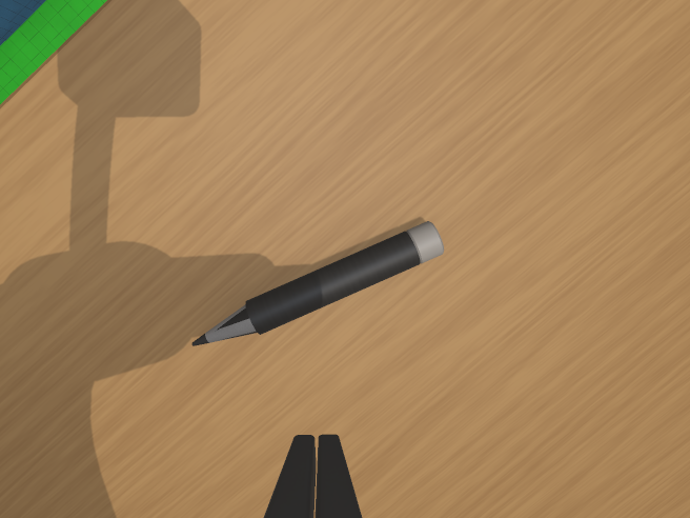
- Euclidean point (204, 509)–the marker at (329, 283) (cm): 16.1
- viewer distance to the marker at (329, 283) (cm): 23.0
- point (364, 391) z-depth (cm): 26.8
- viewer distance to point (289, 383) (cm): 26.1
